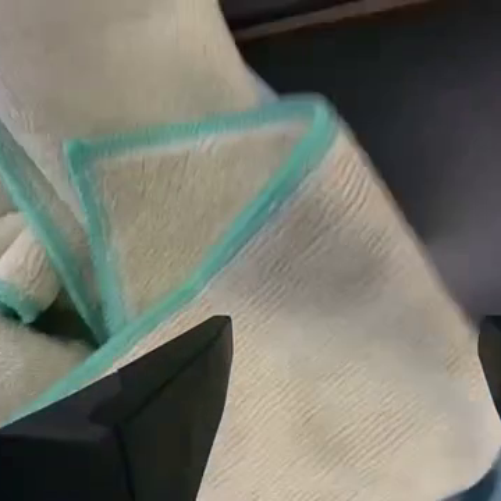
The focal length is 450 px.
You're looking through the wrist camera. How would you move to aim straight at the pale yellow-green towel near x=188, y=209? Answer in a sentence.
The move is 5 cm left and 2 cm up.
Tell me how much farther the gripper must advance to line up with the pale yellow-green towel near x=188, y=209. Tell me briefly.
3 cm from the fingertips.
